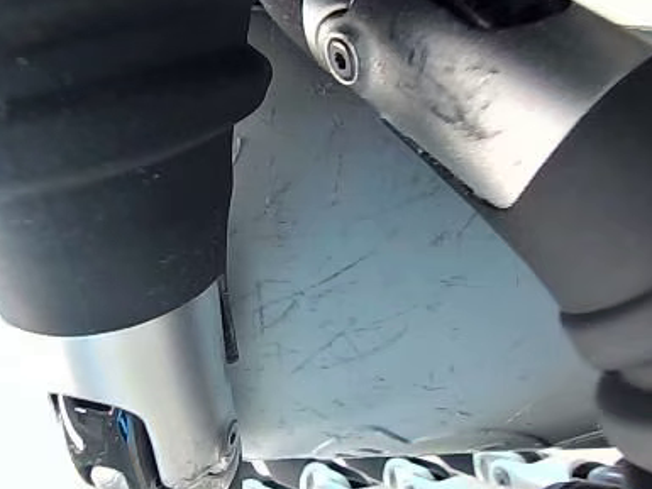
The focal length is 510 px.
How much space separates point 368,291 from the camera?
9.2 cm

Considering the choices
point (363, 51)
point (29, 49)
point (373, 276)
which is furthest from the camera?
point (373, 276)

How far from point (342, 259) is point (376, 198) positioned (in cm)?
1.2

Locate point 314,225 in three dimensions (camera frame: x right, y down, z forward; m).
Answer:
(-0.002, -0.003, 0.089)

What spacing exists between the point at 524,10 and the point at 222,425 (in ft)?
0.24

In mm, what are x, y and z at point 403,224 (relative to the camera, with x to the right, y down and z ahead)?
(13, -4, 89)

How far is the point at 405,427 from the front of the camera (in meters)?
0.10

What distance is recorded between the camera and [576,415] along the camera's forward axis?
104 mm

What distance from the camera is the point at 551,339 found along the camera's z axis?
0.10m

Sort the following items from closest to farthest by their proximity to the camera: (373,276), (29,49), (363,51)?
(29,49) < (363,51) < (373,276)

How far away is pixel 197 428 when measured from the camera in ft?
0.26

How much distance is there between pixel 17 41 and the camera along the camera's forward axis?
4.3 centimetres

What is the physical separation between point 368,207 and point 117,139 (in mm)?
48

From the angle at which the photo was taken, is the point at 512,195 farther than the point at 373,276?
No

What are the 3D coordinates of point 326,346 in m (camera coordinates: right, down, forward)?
(0.000, 0.018, 0.094)

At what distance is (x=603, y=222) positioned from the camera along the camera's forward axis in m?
0.05

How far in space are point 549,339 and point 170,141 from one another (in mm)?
78

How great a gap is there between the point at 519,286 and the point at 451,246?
0.048 ft

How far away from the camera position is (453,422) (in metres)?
0.10

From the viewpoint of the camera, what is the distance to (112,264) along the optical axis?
5.9 cm

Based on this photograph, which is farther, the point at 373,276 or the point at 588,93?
the point at 373,276

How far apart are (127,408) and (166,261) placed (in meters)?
0.02

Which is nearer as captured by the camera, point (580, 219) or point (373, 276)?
point (580, 219)
